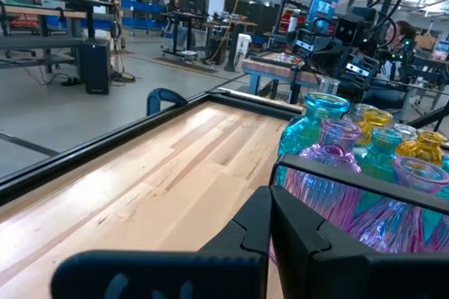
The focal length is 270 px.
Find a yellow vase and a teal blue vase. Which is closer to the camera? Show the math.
Yellow vase: pixel (422, 149), depth ≈ 32.7 cm
Teal blue vase: pixel (328, 106), depth ≈ 26.2 cm
Comparison: 26.2 < 32.7
Closer to the camera: teal blue vase
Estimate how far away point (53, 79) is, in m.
3.528
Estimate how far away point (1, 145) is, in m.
1.991
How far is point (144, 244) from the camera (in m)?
0.288
